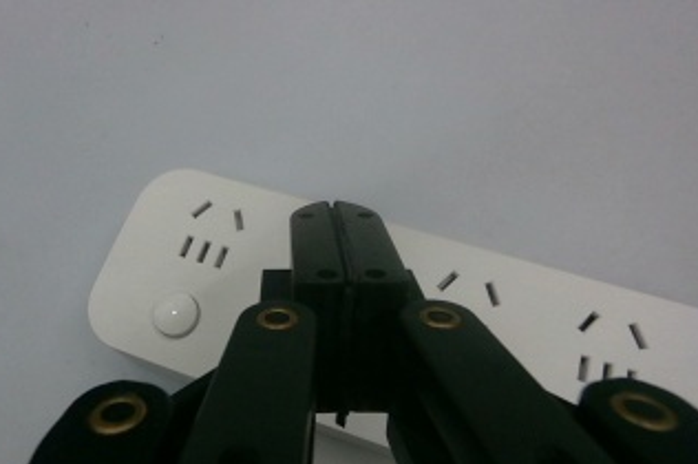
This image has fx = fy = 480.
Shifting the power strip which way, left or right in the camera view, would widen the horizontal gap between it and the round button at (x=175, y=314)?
right
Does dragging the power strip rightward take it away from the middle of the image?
yes
